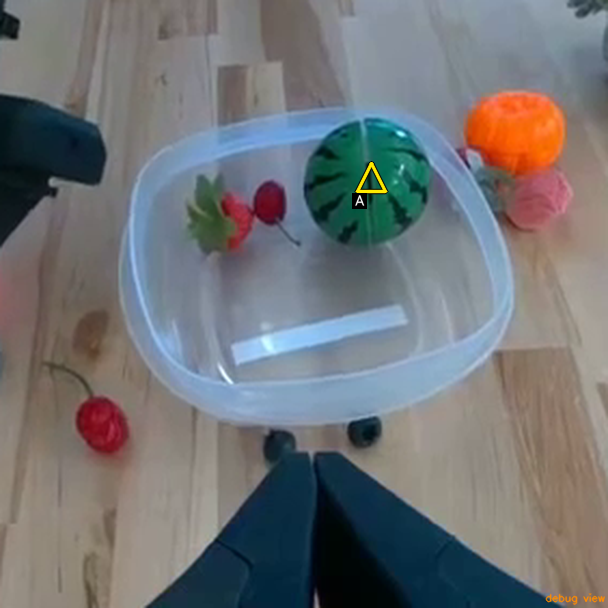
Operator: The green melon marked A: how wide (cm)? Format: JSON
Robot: {"answer_cm": 6.1}
